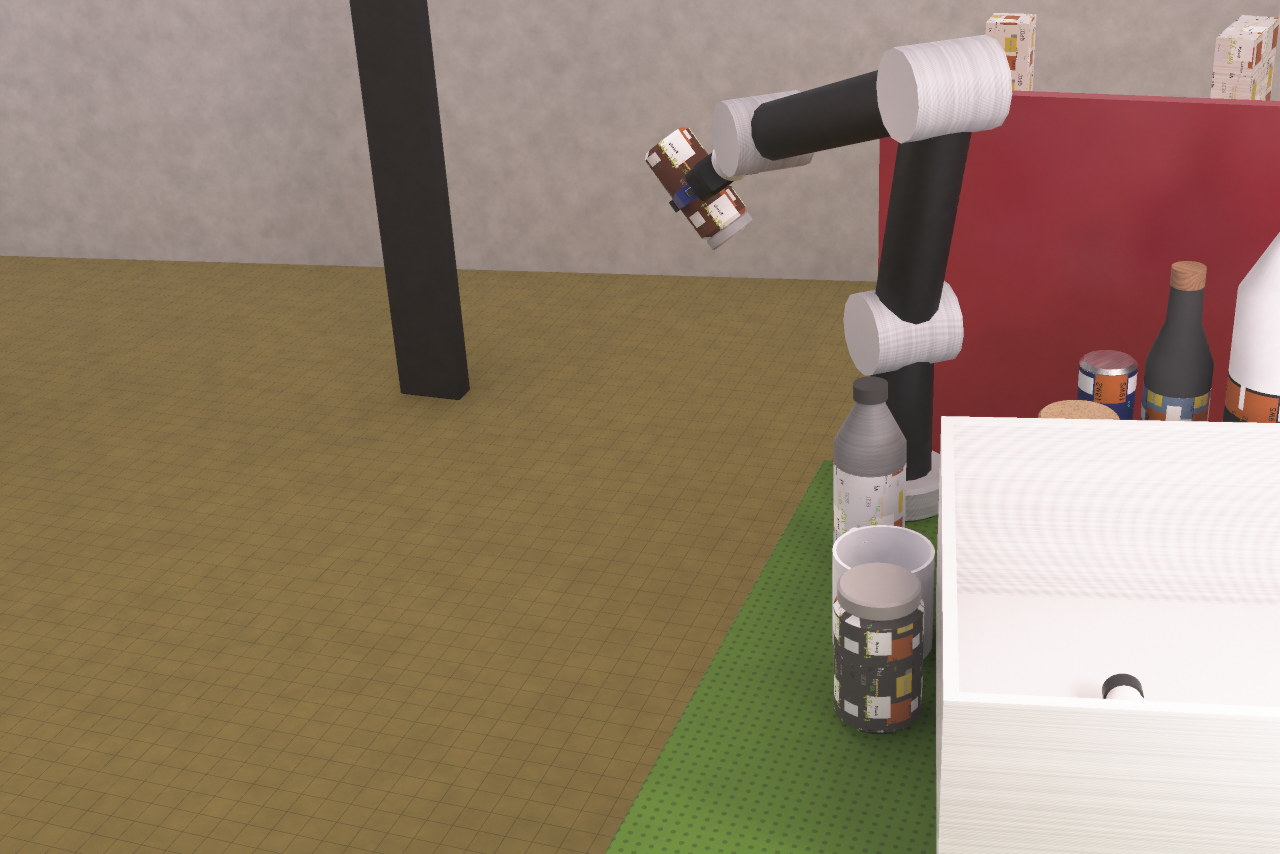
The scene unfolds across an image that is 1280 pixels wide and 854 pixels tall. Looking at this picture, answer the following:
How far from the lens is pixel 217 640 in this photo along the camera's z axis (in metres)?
2.998

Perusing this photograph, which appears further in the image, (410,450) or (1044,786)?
(410,450)

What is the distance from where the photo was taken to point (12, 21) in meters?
4.601

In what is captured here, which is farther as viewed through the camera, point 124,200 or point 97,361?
point 124,200

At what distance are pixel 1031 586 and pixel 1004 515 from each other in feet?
0.243

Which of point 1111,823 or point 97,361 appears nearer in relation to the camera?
point 1111,823

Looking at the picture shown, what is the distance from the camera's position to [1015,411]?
1.904 m

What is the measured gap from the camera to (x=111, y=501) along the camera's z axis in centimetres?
350.4

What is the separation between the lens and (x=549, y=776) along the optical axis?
102.17 inches

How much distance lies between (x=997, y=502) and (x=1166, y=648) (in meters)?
0.179

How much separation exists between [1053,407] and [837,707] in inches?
15.22

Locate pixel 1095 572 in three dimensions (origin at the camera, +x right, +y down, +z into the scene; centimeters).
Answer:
(38.9, 12.4, 140.7)

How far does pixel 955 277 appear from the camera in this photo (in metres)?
1.858

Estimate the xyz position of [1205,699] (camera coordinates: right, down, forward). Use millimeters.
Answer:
(440, 212, 1283)

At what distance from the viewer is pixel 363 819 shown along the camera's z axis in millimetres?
2526

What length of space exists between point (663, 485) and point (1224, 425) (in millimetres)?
2148

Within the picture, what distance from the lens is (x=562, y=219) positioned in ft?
14.786

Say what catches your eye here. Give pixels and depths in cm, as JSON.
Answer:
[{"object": "bottle", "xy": [869, 462], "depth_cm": 140.7}]
